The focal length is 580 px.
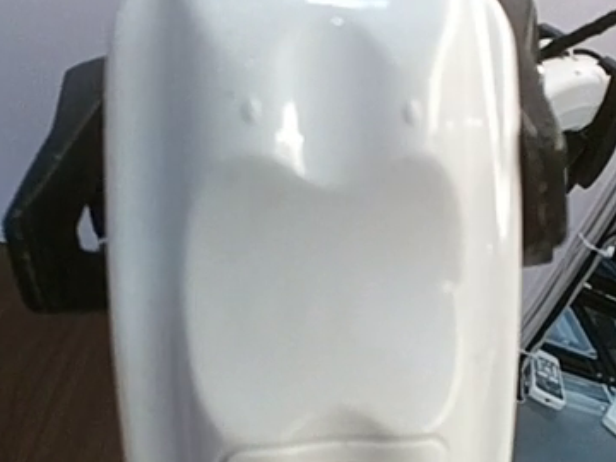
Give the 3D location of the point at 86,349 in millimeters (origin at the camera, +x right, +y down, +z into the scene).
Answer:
(-216, 111, 522)

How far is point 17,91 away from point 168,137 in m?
0.655

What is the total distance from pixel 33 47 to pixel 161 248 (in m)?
0.638

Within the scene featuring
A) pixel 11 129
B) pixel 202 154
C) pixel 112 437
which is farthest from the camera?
pixel 11 129

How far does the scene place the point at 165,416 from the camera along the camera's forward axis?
0.056 meters

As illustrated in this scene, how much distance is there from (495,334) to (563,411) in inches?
29.92

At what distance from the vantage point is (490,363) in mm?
59

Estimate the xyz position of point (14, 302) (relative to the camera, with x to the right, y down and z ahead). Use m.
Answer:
(-0.304, 0.066, 0.541)

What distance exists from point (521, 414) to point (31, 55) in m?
0.726

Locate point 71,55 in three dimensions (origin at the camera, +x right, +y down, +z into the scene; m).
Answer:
(-0.260, -0.200, 0.586)

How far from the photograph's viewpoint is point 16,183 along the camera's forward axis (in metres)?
0.656

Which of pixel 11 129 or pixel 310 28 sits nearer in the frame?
pixel 310 28

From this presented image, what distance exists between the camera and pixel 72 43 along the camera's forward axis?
0.580 metres

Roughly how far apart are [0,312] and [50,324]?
0.054m

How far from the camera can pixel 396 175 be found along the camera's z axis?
5.5 centimetres

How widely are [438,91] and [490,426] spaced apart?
0.037 meters

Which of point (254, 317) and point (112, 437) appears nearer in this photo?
point (254, 317)

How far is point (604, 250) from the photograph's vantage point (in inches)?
25.19

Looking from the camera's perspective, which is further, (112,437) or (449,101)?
(112,437)

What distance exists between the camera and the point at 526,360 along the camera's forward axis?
0.734 metres

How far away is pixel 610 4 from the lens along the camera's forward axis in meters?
0.528

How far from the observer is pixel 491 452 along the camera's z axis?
60 mm

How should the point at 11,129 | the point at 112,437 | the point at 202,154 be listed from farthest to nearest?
the point at 11,129, the point at 112,437, the point at 202,154
